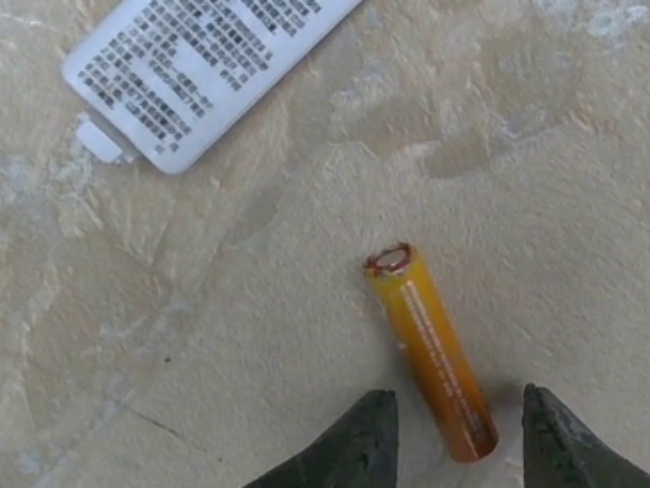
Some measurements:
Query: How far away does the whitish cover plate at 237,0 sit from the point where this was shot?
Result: 12.5 centimeters.
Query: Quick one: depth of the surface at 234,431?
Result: 15.5 centimeters.
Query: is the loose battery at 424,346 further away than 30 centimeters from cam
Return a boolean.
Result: False
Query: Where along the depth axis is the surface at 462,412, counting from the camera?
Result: 14.2 centimeters.
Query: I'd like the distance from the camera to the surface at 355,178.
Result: 13.8 centimeters.
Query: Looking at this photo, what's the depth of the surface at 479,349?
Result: 14.7 centimeters.
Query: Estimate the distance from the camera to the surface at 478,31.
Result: 12.8 centimeters.
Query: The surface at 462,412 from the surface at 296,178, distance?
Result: 5.2 centimeters.
